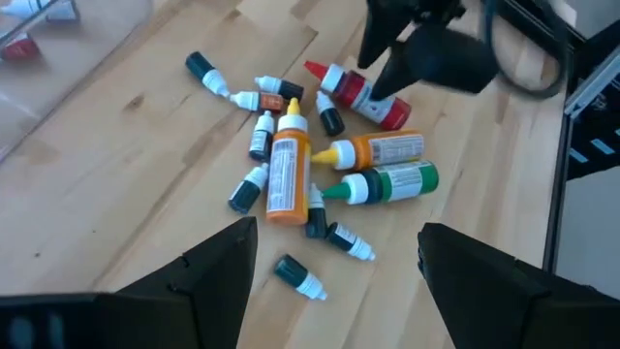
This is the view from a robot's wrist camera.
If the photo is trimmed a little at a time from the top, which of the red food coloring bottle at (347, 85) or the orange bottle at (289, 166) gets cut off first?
the red food coloring bottle

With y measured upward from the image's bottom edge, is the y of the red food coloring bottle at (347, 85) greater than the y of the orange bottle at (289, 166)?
yes

